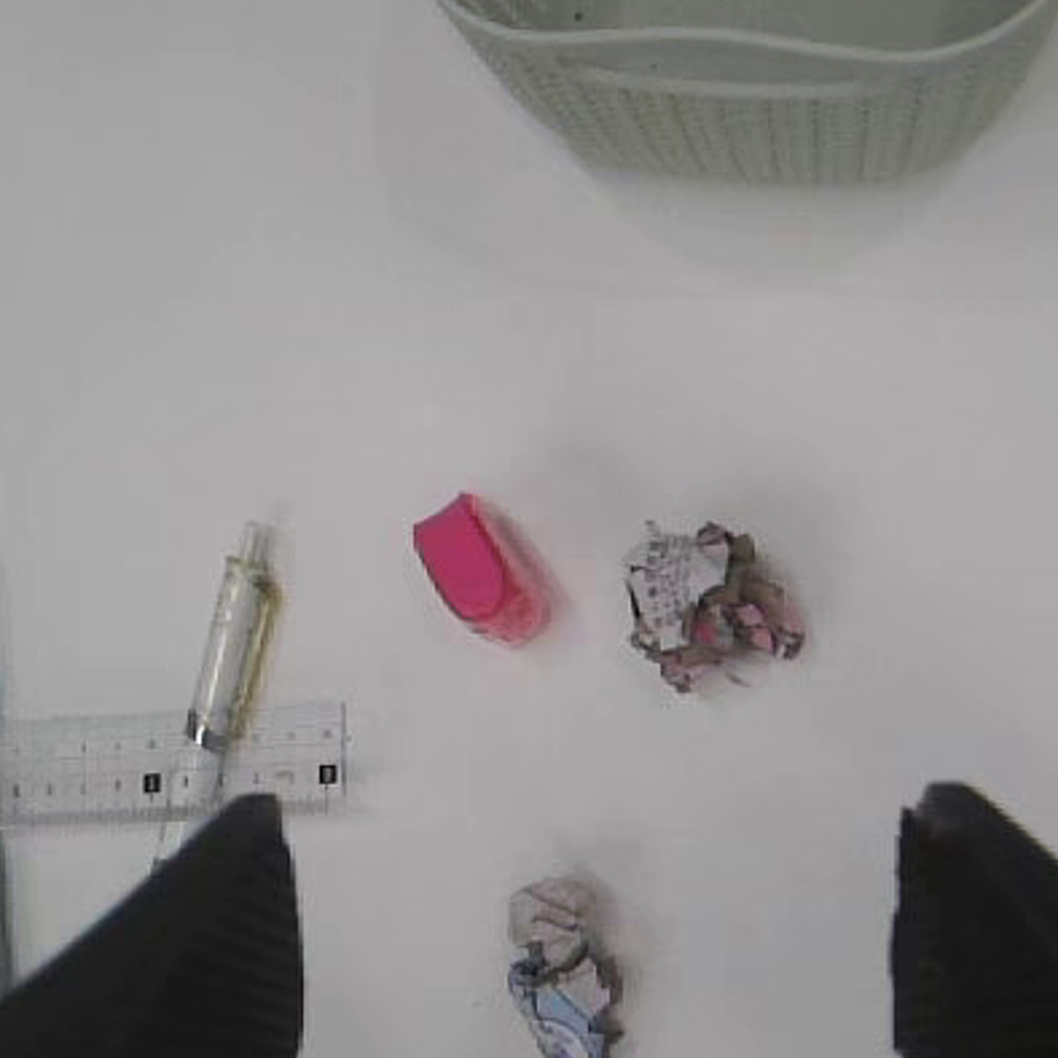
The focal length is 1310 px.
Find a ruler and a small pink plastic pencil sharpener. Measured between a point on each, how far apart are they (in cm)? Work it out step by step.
Ruler: at (63, 769), depth ≈ 36.3 cm
Small pink plastic pencil sharpener: at (484, 581), depth ≈ 32.3 cm
Difference in the image plane ≈ 13.0 cm
Depth difference = 36.3 - 32.3 = 4.0 cm
Total distance = sqrt(difference in the image plane^2 + depth difference^2) = sqrt(13.0^2 + 4.0^2) = 13.6 cm
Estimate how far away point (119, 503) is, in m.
0.38
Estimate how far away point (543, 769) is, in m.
0.35
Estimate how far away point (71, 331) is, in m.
0.40
